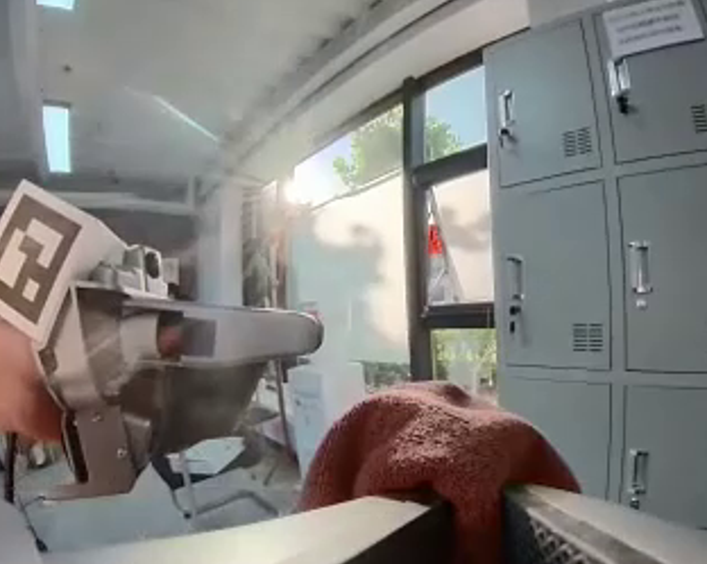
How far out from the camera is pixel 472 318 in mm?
1659

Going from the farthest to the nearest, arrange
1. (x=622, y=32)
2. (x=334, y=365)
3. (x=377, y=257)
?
1. (x=377, y=257)
2. (x=334, y=365)
3. (x=622, y=32)

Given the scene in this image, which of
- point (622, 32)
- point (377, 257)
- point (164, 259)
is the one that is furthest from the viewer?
point (164, 259)

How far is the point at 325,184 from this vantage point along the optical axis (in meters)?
2.752

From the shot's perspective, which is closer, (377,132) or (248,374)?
(248,374)

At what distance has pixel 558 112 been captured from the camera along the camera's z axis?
667mm

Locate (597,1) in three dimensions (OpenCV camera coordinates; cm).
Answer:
(83.0, -116.2, 92.1)

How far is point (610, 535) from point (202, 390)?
215 mm

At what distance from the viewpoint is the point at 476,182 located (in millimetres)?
1707

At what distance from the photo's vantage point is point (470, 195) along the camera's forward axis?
5.713ft

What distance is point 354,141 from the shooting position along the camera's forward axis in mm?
2480

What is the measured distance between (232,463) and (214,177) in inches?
121.66

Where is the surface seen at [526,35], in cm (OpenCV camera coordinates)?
(40.3, -68.1, 73.8)

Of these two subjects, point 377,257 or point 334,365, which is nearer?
point 334,365

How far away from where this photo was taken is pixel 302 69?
7.619ft

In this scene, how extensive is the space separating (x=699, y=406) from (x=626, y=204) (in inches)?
17.60

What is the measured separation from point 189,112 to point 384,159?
1801 millimetres

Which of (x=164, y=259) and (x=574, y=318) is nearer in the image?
(x=574, y=318)

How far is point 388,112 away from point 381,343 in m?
1.516

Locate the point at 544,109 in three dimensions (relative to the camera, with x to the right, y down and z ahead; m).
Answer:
(0.427, -0.433, 0.696)

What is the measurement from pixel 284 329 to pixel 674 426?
734 millimetres

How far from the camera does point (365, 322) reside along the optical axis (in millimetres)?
2316

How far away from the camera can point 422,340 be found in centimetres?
183.5
